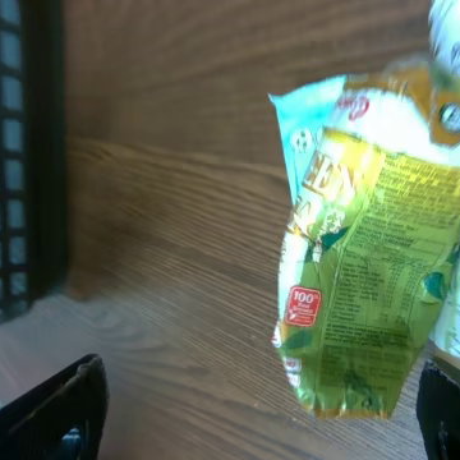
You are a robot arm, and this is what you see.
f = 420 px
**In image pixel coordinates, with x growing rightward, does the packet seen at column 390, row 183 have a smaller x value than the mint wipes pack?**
no

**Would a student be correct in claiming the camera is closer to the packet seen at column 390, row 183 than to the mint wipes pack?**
yes

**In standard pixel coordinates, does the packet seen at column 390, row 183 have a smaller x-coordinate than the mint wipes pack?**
no

